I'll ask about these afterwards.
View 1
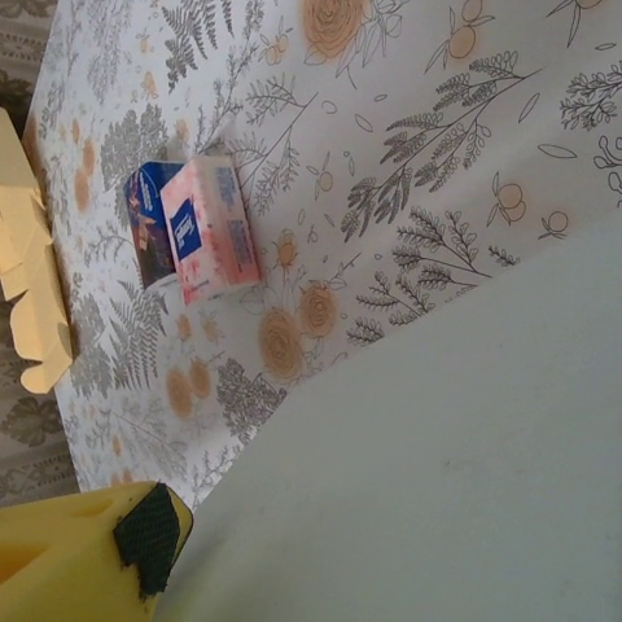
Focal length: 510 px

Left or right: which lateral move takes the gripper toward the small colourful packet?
left
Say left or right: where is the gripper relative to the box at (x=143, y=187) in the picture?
right
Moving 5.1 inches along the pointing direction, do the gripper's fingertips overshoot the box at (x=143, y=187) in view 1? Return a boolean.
False
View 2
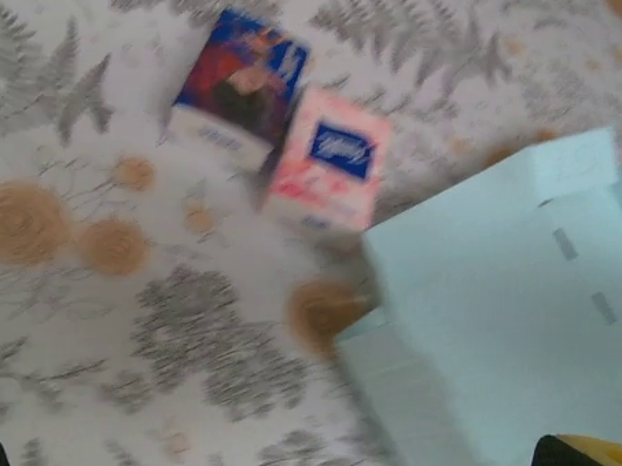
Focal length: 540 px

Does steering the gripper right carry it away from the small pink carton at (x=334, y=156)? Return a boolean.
False
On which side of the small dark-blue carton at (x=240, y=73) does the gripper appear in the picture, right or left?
right
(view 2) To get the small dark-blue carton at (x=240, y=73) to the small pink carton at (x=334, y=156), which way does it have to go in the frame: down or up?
down
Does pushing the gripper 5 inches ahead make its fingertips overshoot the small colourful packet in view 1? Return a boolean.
False
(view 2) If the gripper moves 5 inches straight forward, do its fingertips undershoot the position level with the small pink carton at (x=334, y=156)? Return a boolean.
True
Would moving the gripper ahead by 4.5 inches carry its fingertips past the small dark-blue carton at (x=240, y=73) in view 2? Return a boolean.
False
